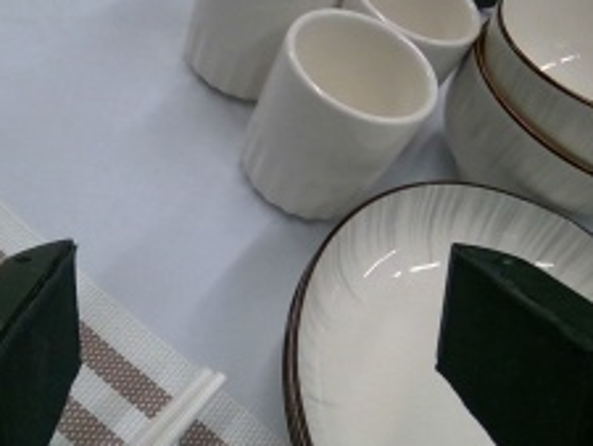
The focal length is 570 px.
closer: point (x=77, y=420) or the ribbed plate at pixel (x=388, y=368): point (x=77, y=420)
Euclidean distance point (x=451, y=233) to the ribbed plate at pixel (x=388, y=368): 68 millimetres
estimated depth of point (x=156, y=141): 260 millimetres
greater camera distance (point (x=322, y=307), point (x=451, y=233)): point (x=451, y=233)
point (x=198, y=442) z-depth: 191 millimetres
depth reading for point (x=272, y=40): 261 millimetres
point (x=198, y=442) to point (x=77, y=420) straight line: 42 millimetres
